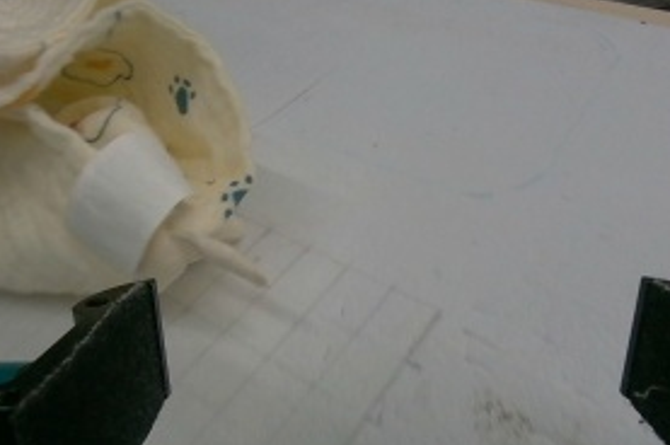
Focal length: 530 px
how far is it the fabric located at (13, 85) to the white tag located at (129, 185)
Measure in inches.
Roughly 1.7 in.
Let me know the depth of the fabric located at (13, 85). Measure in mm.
The camera is 155 mm from the fabric located at (13, 85).
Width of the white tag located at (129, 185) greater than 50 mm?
no
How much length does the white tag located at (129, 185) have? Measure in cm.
My estimate is 3.9 cm.
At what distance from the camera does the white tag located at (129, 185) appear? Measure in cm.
Approximately 16.4 cm.
